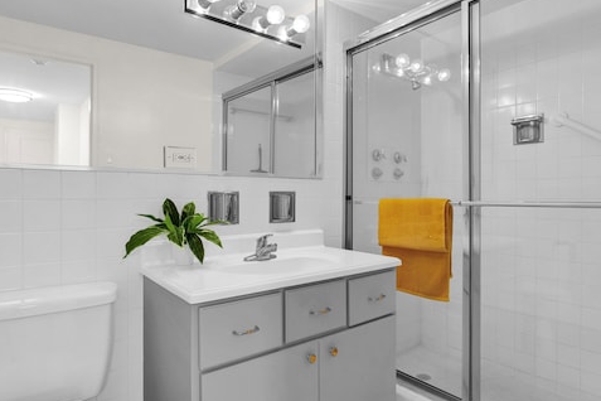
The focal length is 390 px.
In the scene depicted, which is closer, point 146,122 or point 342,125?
point 146,122

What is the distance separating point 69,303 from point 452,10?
1.91m

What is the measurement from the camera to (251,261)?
5.59 feet

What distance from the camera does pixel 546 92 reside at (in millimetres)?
1787

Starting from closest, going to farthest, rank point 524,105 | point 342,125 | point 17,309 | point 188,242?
1. point 17,309
2. point 188,242
3. point 524,105
4. point 342,125

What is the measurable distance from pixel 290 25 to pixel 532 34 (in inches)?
47.8

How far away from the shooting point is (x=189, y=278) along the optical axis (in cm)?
135

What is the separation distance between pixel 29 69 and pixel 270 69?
39.0 inches

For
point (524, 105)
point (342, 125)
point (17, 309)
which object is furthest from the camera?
point (342, 125)

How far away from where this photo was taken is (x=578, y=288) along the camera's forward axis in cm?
186

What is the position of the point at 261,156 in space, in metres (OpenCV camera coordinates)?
(-0.19, -0.21, 1.89)

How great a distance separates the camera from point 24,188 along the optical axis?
1.34 metres

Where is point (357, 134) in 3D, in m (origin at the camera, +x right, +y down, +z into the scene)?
(0.33, -0.38, 2.23)

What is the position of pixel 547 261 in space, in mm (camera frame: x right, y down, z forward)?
(1245, 306, 1930)

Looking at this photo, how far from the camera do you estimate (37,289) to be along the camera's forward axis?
1.34 metres

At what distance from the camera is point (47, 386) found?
123 cm

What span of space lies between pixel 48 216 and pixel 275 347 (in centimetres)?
89

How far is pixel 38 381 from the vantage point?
122 cm

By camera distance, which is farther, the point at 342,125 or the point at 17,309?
the point at 342,125

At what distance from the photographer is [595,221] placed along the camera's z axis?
178cm

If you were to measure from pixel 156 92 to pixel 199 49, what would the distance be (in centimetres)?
29

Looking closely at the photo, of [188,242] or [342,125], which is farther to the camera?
[342,125]

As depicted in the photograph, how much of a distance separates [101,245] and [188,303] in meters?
0.51
